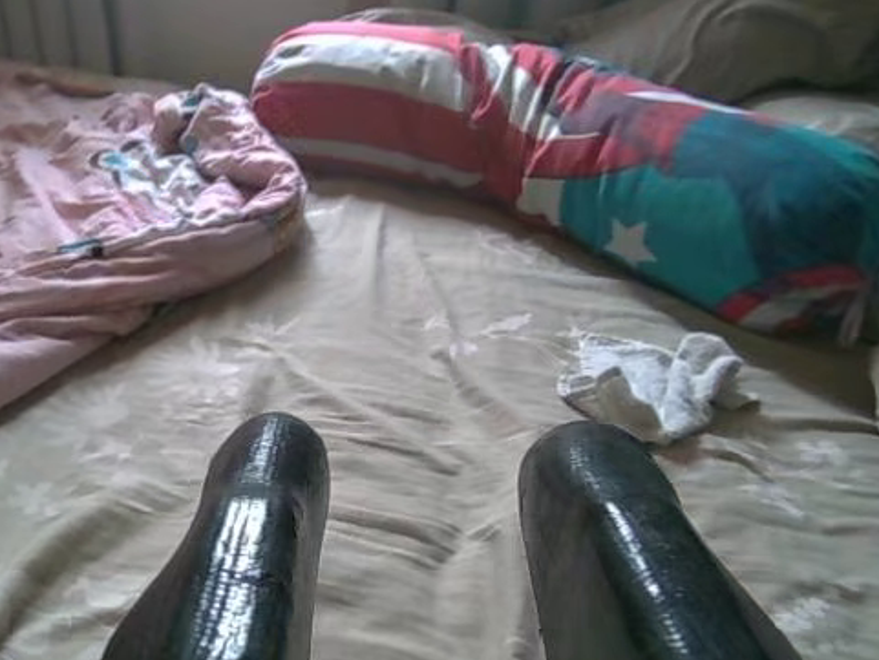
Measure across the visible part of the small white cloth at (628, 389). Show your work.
Physical size ~ 16.7 cm
Opposite edges: (558, 391), (739, 388)
Apparent size = sqrt((739 - 558)**2 + (391 - 388)**2) = 181 px
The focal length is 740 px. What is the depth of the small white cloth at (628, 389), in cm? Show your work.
Depth = focal length * physical size / apparent size = 740 * 16.7 / 181 = 68.3 cm
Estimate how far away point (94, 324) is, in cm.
61.1
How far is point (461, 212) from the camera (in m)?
0.944
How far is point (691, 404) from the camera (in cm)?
63.1
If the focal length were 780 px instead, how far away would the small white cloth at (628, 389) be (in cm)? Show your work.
Depth = focal length * physical size / apparent size = 780 * 16.7 / 181 = 72.0 cm
